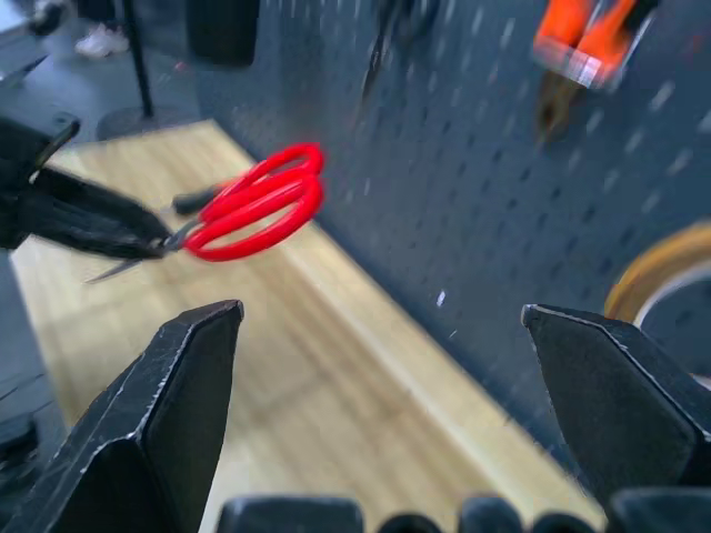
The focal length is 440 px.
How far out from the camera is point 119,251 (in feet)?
0.754

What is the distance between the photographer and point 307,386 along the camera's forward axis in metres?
0.354

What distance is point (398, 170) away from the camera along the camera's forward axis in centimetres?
37.1

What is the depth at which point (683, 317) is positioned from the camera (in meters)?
0.232

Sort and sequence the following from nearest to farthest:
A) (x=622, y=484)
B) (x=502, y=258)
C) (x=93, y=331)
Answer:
(x=622, y=484) → (x=502, y=258) → (x=93, y=331)

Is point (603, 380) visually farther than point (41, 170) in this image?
No

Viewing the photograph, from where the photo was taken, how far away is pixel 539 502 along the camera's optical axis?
0.308 m

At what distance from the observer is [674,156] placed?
0.687 feet

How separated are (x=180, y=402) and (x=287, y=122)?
46.7 centimetres

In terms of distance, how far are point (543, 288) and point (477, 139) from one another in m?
0.110

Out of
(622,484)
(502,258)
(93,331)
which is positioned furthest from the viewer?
(93,331)

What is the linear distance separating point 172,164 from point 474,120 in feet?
1.357

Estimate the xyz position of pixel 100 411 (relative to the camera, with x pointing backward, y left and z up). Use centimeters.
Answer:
(-6.2, 3.6, -2.1)

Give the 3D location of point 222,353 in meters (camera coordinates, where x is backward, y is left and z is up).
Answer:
(-0.090, 0.026, -0.018)

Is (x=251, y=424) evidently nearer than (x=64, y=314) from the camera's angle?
Yes

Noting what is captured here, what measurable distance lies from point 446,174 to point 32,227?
26.0 centimetres

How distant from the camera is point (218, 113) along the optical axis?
65.0 cm

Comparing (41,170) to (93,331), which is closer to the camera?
(41,170)

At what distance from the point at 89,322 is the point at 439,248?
30.4 cm

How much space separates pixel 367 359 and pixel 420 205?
0.454ft

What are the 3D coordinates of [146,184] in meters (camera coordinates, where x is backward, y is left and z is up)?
(-0.524, 0.247, 0.097)

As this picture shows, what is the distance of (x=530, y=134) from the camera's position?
26.4 centimetres

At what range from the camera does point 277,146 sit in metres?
0.532
